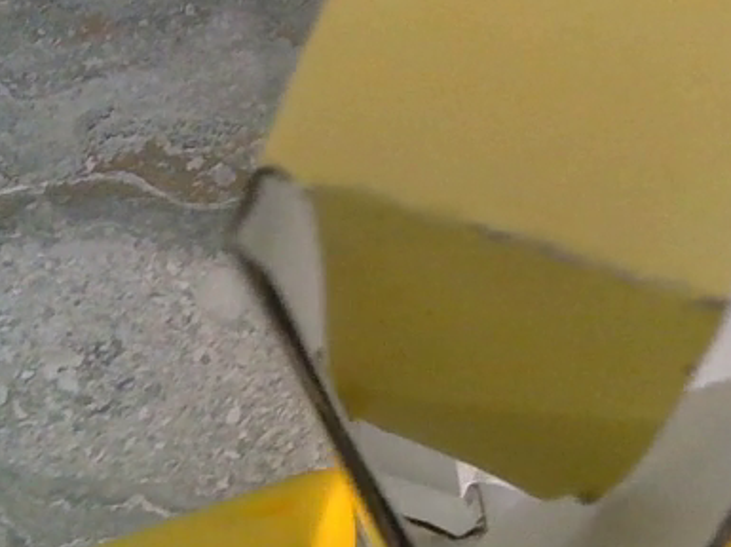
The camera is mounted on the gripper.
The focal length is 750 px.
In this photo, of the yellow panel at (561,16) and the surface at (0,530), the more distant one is the surface at (0,530).
